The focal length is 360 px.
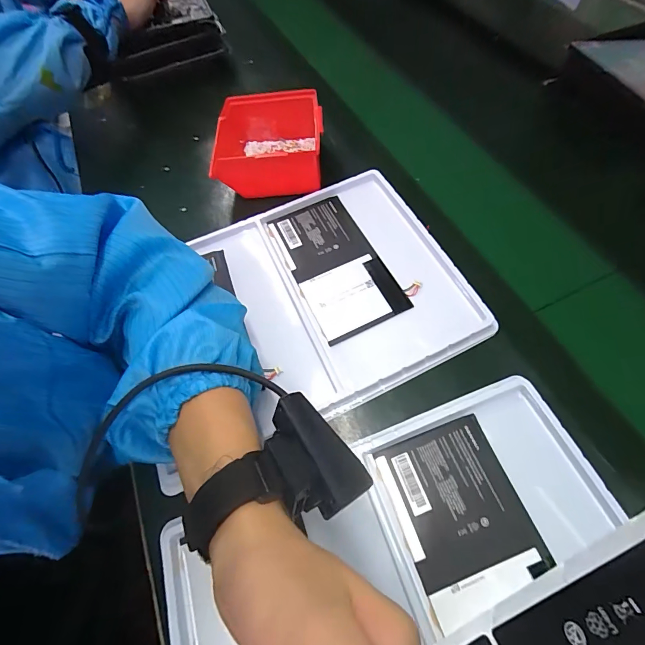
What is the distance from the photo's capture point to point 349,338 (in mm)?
350

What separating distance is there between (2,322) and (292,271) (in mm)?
238

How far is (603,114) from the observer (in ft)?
1.762

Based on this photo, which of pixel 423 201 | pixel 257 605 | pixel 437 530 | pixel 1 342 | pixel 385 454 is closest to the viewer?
pixel 257 605

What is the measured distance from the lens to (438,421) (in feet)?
1.012

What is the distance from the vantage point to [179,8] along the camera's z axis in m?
0.554

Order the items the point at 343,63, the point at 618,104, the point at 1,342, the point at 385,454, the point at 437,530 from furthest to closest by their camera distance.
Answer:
the point at 343,63
the point at 618,104
the point at 385,454
the point at 437,530
the point at 1,342

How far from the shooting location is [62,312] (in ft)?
0.787

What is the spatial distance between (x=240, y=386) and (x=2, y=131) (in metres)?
0.421

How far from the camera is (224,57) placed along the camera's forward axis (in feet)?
1.926

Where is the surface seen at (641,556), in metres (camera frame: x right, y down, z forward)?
(0.080, 0.058, 0.091)

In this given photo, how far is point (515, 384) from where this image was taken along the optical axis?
1.022 feet

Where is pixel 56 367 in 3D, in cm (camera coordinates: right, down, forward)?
(-17.0, 2.8, 24.6)

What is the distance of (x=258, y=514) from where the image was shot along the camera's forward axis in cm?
18.6

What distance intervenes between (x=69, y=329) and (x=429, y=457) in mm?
278

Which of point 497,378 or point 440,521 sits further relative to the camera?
point 497,378

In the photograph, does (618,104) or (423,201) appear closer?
(423,201)

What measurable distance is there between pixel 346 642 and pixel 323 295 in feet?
0.896

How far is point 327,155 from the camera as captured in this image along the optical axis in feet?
1.646

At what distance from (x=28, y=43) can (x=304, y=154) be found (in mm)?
335

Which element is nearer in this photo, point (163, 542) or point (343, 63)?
point (163, 542)

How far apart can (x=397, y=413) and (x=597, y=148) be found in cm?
59.4

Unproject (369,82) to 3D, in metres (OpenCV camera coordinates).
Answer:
(0.147, -0.734, 1.060)
